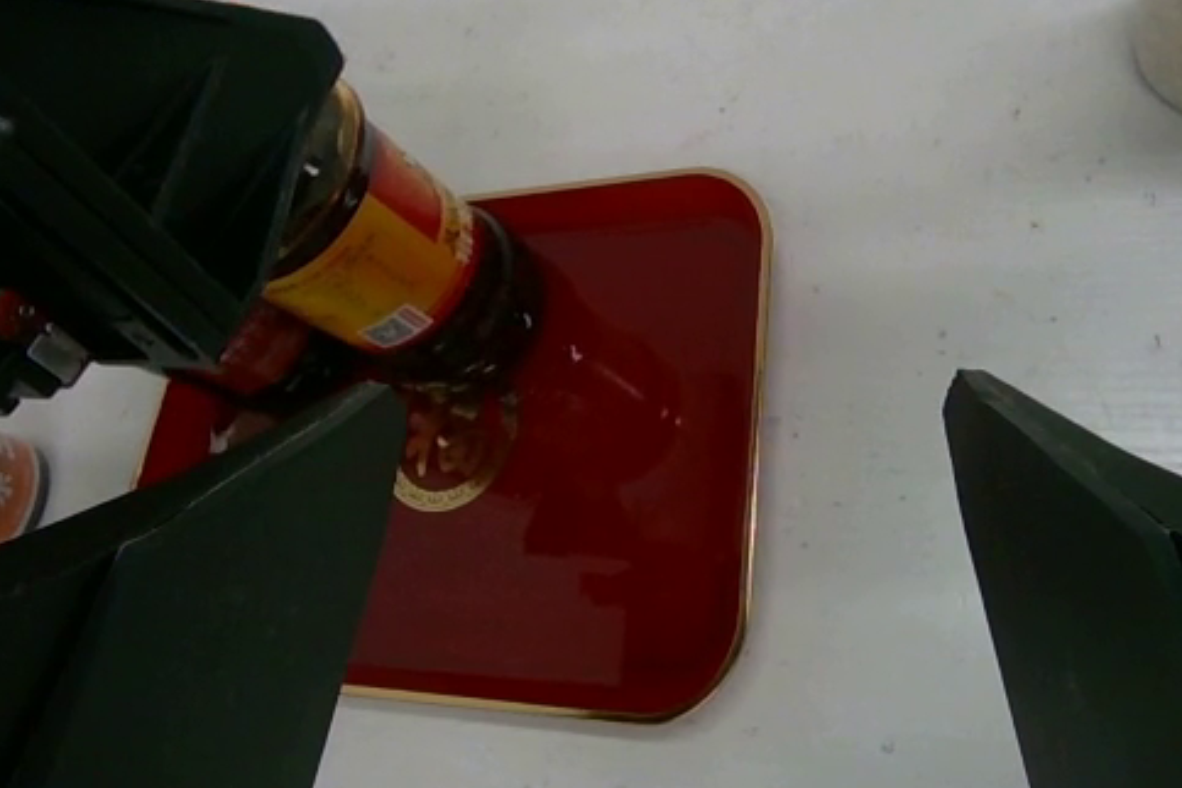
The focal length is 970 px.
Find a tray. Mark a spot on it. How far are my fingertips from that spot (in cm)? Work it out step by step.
Where the fingertips would meet: at (672, 400), depth ≈ 14.9 cm
Tray: at (566, 561), depth ≈ 29.5 cm
Forward = object depth - fingertip depth = 29.5 - 14.9 = 14.6 cm
Right of the fingertips ≈ -3.7 cm
Down from the fingertips ≈ 6.8 cm
Distance = √(forward² + right² + down²) = √(14.6² + (-3.7)² + 6.8²) = 16.5 cm
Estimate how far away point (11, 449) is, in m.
0.38
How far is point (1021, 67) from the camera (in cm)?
31.3
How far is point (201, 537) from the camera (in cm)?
9.1
